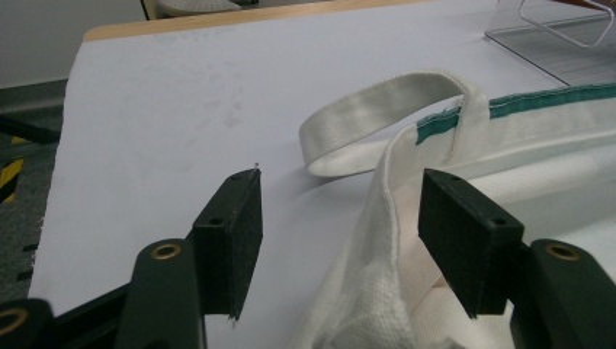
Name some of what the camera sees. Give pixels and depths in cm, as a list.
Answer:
- white tote bag [509,138]: 16.0 cm

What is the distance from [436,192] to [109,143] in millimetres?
221

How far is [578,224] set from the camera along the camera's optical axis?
179 mm

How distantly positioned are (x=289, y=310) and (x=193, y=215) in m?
0.078

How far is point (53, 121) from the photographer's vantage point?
112.5 cm

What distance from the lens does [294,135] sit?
0.764 ft

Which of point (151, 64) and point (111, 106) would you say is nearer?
point (111, 106)

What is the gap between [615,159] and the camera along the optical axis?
6.72 inches

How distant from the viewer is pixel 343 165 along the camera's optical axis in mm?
202

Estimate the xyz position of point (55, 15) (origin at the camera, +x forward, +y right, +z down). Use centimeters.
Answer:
(101.7, -81.7, -51.6)

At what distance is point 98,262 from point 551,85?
0.389m

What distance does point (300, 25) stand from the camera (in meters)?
0.369

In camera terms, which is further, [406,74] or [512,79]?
[512,79]

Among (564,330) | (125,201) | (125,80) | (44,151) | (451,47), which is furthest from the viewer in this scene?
(44,151)

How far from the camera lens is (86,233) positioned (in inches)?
6.75

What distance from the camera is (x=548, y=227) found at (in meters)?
0.174

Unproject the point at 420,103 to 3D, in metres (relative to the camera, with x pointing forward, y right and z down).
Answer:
(0.145, 0.053, -0.032)

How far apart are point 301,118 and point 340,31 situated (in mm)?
170
